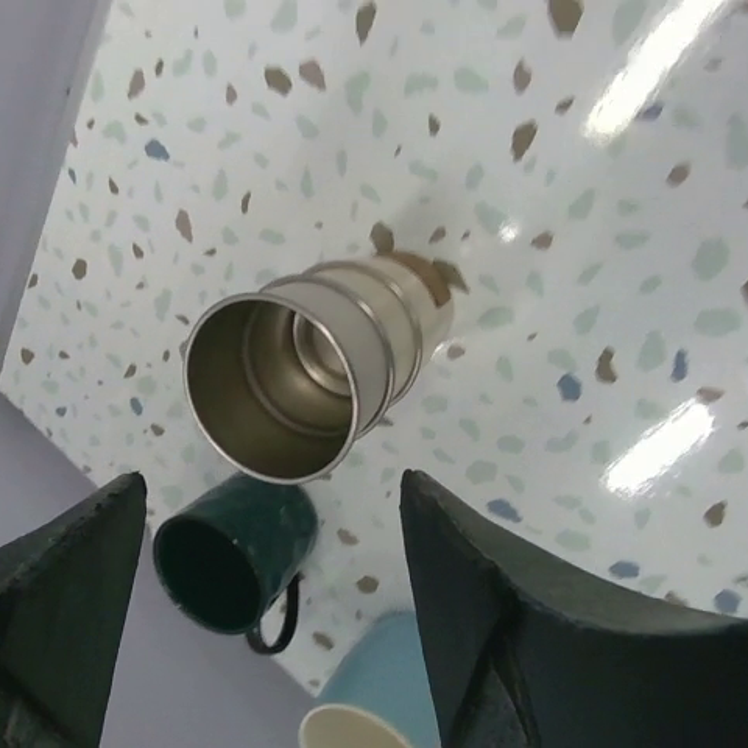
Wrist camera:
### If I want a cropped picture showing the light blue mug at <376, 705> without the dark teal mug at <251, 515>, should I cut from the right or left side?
Left.

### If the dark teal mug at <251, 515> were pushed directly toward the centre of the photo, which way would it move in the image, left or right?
Right.

